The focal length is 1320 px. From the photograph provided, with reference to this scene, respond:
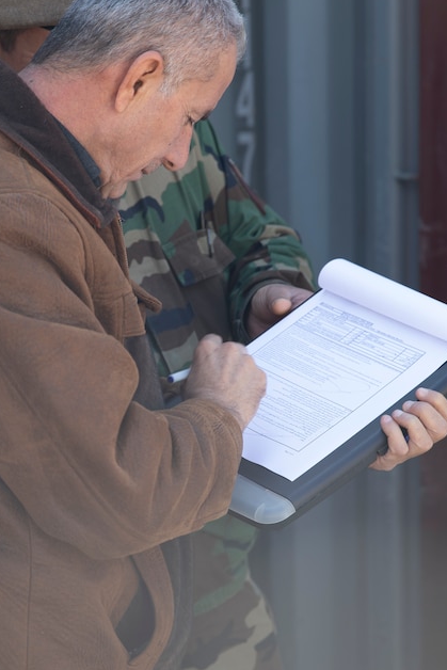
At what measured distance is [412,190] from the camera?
3000 millimetres

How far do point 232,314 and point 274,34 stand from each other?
1.19m

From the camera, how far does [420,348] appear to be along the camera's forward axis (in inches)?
64.0

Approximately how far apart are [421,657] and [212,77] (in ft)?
6.60

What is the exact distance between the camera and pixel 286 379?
1614 millimetres

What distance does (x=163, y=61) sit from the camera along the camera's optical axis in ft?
4.43

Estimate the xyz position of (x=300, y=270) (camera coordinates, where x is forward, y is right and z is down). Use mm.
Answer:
(2089, 121, -102)

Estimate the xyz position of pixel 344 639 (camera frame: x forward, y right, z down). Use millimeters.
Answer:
(3243, 298, 752)

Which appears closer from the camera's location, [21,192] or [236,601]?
[21,192]

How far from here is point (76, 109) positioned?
4.49 feet

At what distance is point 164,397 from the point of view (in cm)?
168

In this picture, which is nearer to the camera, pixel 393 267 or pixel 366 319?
pixel 366 319

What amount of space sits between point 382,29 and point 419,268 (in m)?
0.54

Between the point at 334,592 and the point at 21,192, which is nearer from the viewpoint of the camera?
the point at 21,192

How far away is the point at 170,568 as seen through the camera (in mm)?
1479

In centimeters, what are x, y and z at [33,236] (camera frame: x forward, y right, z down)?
(126, -18, -9)

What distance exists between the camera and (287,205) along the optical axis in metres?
3.15

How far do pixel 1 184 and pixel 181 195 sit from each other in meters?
0.85

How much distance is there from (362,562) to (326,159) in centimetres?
97

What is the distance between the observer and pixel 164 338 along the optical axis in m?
2.07

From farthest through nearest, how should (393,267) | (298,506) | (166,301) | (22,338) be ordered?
(393,267)
(166,301)
(298,506)
(22,338)

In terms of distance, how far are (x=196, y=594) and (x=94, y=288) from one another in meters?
0.84

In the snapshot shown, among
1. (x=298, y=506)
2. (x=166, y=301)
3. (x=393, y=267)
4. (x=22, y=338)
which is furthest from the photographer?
(x=393, y=267)
